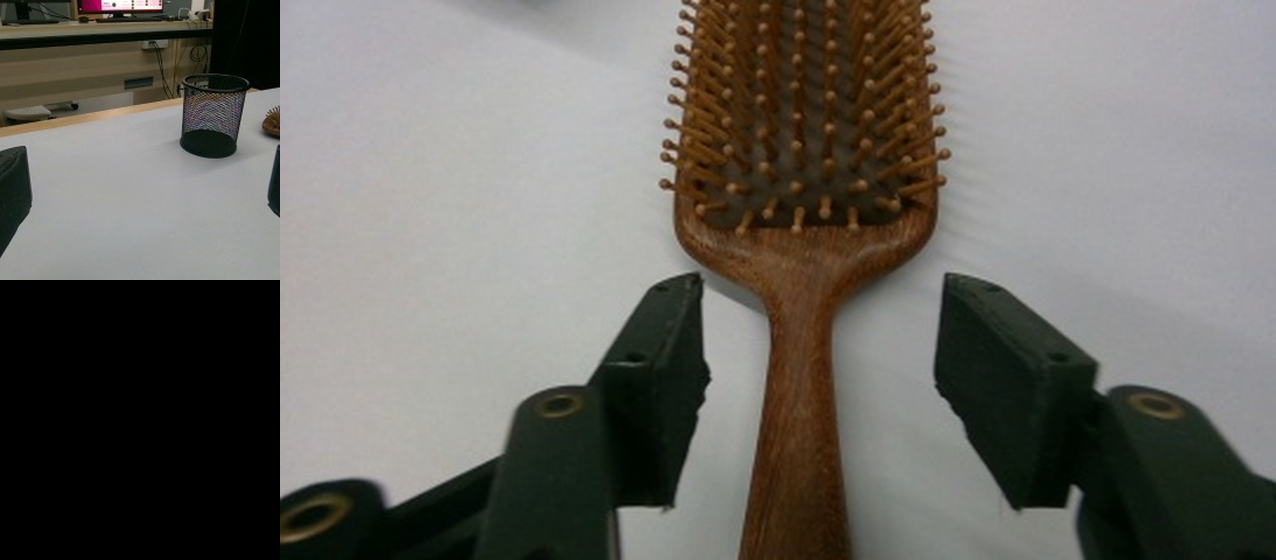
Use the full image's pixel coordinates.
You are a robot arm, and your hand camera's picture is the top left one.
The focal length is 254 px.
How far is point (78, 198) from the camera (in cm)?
28.0
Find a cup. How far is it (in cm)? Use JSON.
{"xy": [214, 113], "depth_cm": 32.7}
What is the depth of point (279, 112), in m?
0.423
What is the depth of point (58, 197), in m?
0.282
